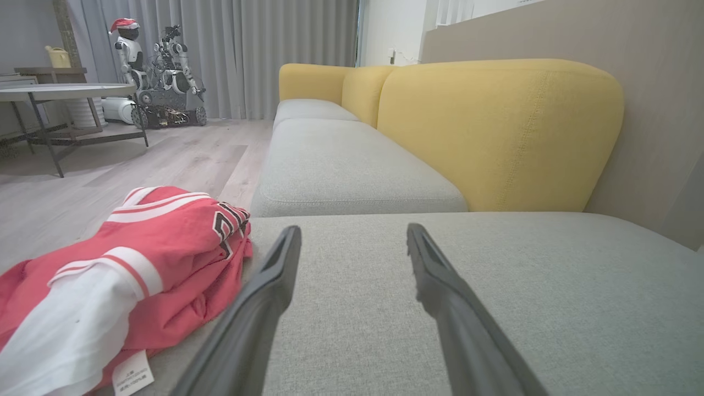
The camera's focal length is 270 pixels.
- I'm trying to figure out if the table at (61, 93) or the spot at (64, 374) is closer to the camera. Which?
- The spot at (64, 374) is in front.
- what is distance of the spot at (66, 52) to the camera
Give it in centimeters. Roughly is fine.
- 203 cm, roughly.
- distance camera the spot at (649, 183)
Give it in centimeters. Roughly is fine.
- Close to 61 cm.
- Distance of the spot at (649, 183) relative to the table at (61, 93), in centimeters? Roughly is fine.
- About 240 cm.
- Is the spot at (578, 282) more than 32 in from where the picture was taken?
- no
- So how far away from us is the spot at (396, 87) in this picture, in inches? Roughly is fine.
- Depth: 52 in.
